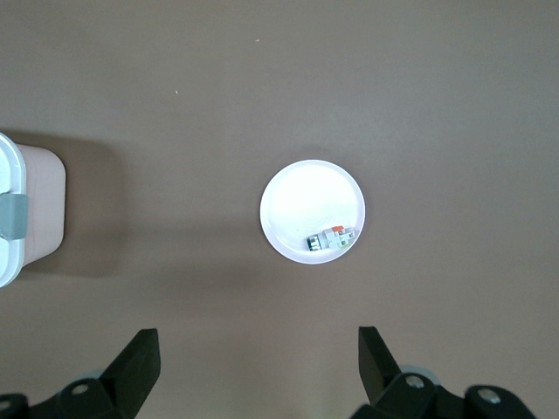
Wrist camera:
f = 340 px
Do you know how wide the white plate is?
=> about 0.185 m
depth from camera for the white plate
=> about 0.607 m
